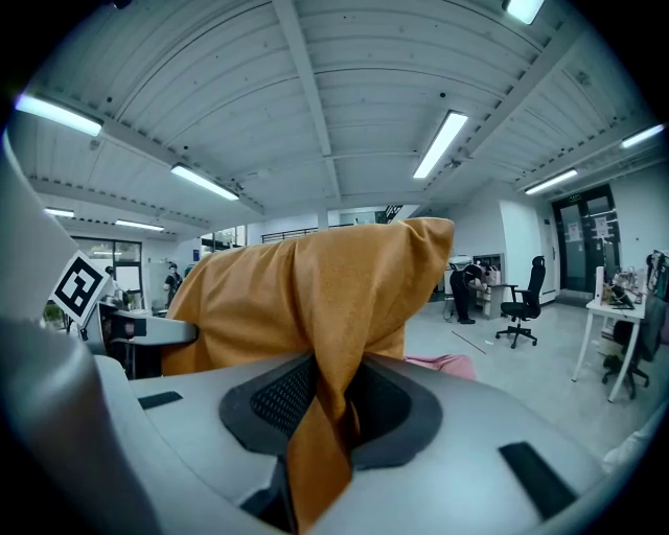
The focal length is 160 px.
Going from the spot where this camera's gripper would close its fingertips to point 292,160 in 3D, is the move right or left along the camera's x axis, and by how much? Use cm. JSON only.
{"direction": "left", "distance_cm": 61.2}

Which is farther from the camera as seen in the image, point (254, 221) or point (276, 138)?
point (254, 221)

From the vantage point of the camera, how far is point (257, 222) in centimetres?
369.8

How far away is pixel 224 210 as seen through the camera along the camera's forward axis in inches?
124.20

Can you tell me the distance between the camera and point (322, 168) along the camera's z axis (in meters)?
2.285

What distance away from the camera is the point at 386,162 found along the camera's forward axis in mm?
2154

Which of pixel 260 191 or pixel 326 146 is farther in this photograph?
pixel 260 191

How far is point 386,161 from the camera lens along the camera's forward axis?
6.994 feet

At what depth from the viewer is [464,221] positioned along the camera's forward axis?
3193mm

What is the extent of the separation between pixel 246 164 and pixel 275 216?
5.725 ft

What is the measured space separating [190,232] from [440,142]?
5.875m

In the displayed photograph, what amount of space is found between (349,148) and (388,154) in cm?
53.3

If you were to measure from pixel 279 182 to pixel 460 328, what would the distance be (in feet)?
13.753

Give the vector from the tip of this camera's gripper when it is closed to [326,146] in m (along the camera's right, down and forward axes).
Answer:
(-0.084, -1.533, 1.480)

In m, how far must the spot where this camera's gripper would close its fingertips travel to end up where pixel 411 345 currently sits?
2.599

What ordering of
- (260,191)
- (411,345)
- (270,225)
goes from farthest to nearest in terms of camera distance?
(270,225), (260,191), (411,345)

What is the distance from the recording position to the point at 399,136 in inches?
61.99

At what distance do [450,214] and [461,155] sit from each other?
2485 millimetres

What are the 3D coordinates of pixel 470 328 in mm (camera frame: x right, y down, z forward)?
(2426, 1017, 2200)

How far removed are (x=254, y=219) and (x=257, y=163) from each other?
1.914 metres

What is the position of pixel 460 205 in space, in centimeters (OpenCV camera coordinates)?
(321.6, -169.1, 322.8)

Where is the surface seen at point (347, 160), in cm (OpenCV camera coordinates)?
(20.1, -169.4, 211.2)

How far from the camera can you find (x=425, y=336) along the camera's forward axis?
7.583 ft

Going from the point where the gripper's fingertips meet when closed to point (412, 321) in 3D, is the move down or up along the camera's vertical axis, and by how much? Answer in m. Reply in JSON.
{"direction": "down", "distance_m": 1.013}

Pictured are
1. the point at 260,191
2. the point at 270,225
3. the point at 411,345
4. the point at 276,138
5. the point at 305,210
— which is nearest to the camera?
the point at 276,138

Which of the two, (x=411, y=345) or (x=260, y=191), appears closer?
(x=411, y=345)

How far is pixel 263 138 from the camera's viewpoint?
1.484m
